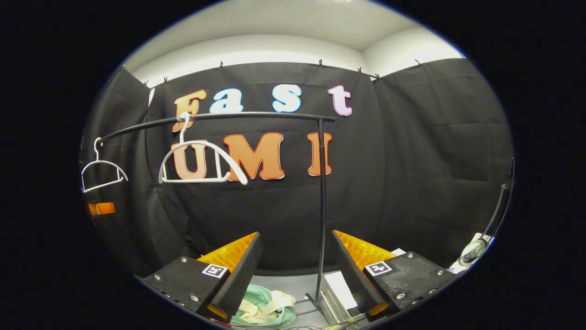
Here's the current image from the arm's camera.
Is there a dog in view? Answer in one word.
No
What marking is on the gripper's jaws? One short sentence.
Each jaw has a black and white square marker on it.
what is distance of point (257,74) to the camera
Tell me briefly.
It's about 0.871m away.
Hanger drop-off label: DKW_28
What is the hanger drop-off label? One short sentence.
The hanger drop-off label is DKW_28.
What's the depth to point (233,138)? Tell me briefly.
Around 0.867m.
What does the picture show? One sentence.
A fisheye view from a gripper shows a black rack with white hangers in front of black curtains with colourful letters on them.
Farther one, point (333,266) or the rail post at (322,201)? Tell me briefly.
Looks like point (333,266).
